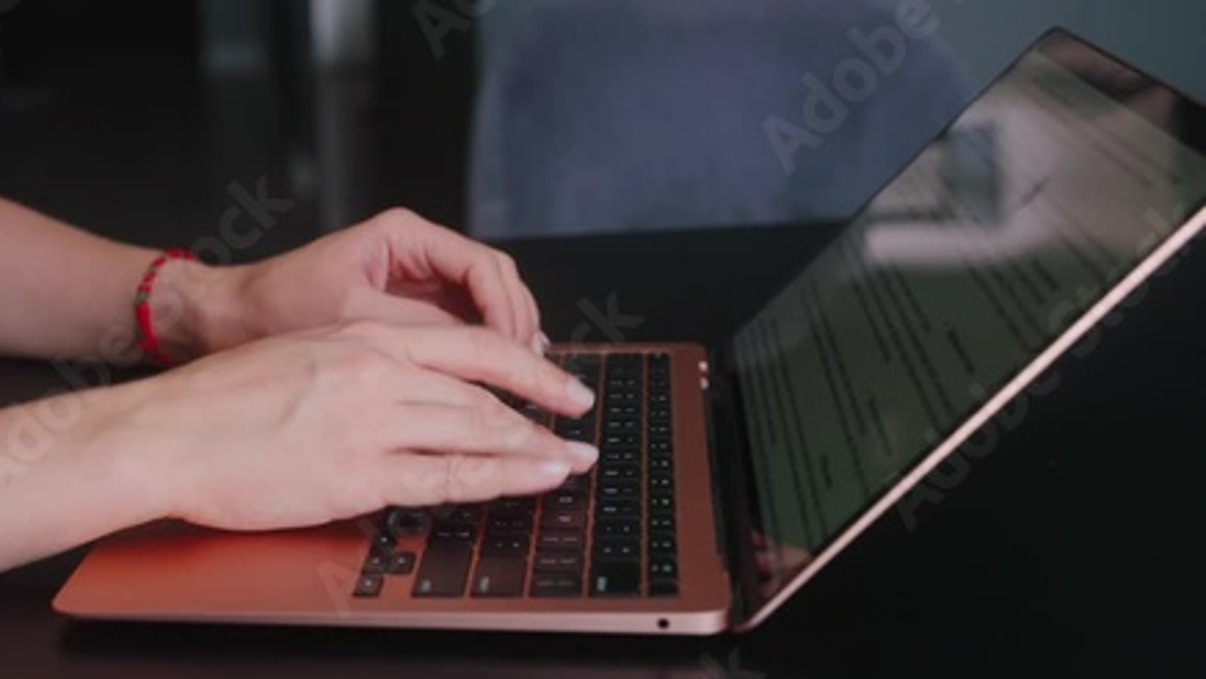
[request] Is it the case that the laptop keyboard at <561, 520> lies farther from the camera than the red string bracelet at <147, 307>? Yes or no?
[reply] No.
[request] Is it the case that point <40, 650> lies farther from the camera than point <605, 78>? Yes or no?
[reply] No.
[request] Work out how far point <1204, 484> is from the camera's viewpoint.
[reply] 87.6 centimetres.
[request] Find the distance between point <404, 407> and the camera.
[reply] 82.8 centimetres.
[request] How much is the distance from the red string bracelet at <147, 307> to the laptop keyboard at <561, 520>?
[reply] 25.2 centimetres.
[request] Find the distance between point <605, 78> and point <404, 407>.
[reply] 52.4 centimetres.
